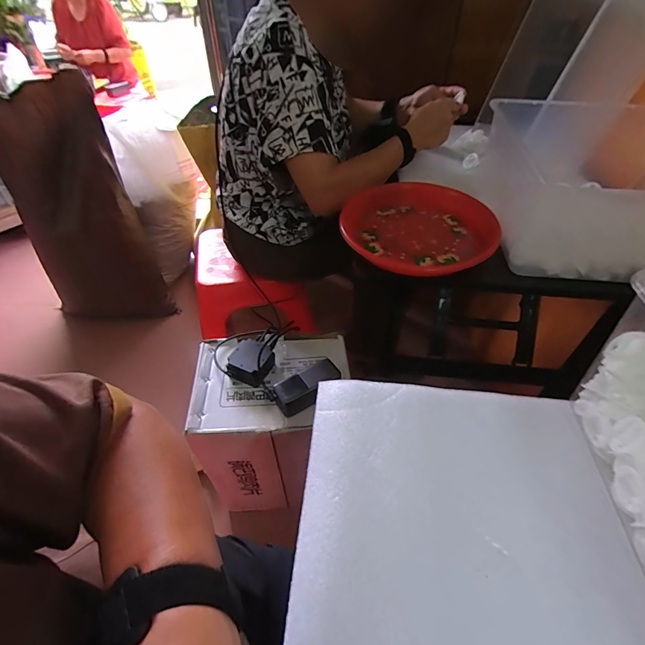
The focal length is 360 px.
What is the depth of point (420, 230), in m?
0.537
